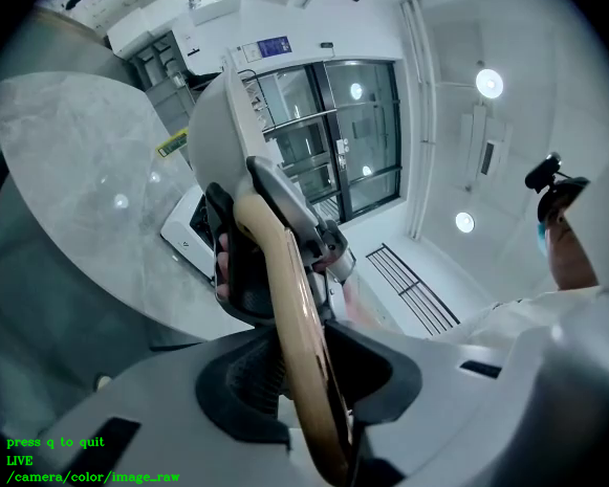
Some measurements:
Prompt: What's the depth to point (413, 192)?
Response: around 3.81 m

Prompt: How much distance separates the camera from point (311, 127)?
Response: around 2.62 m

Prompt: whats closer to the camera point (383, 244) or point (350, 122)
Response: point (350, 122)

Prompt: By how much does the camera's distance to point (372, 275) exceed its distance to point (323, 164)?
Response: around 0.90 m

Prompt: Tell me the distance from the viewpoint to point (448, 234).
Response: around 3.30 m

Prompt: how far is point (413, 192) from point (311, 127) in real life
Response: around 3.21 m

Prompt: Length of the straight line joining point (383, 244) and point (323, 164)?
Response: around 2.99 m

